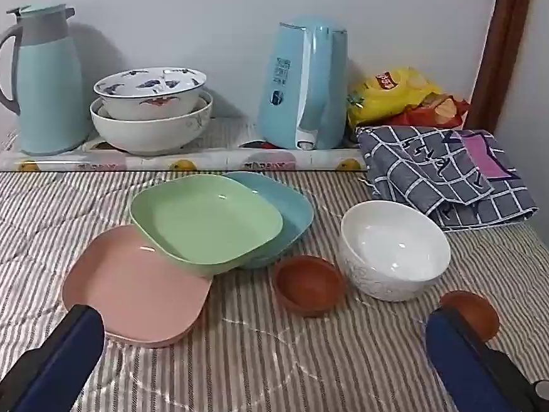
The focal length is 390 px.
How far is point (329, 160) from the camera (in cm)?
56.9
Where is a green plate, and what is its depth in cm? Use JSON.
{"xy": [207, 222], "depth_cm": 42.1}
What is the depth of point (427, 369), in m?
0.317
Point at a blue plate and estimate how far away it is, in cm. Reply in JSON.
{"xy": [298, 214], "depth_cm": 46.8}
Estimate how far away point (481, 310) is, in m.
0.352
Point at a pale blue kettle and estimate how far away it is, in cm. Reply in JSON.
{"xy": [301, 112], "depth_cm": 55.6}
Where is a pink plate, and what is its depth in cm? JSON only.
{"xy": [148, 301], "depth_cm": 35.5}
